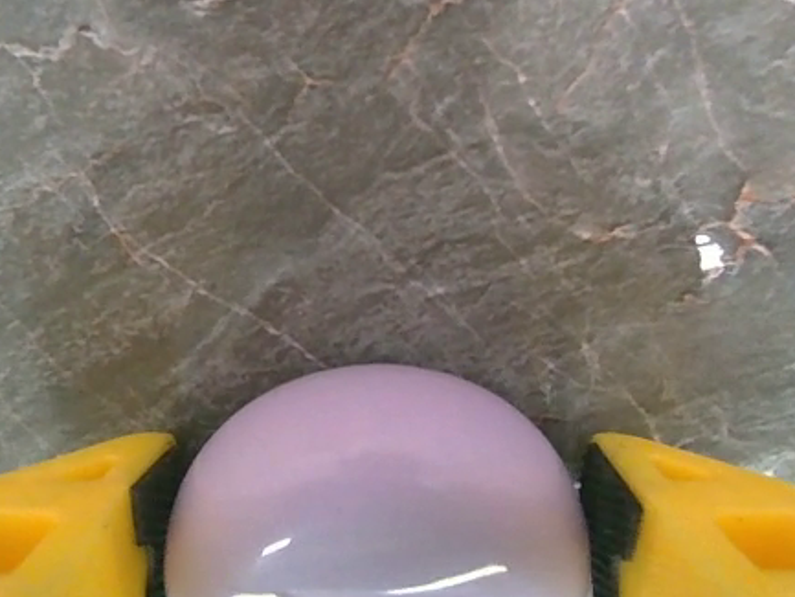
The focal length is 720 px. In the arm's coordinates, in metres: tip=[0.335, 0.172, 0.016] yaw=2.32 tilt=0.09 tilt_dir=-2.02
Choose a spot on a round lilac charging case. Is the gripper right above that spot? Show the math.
Round lilac charging case: at (377, 506)
Spot straight below the gripper: (382, 466)
Gap right in the picture ~ 0.000 m
Gap up in the picture ~ 0.011 m (measured parallel to the ground, though from here the point appears below the landing spot)
Picture right, in the arm's axes = (cos(yaw), sin(yaw)) = (cos(2.32), sin(2.32)) = (-0.681, 0.732)
Picture up, in the arm's axes = (-sin(yaw), cos(yaw)) = (-0.732, -0.681)
Move = gap right * picture right + gap up * picture up = 0.000 * (-0.681, 0.732) + 0.011 * (-0.732, -0.681) = (-0.008, -0.007) m
New position = tip + move = (0.335, 0.172) + (-0.008, -0.007) = (0.327, 0.165) m
Length of the move = sqrt((-0.008)**2 + (-0.007)**2) = 0.011 m
Lined up (within 0.02 m)? 0.011 < 0.02, so yes
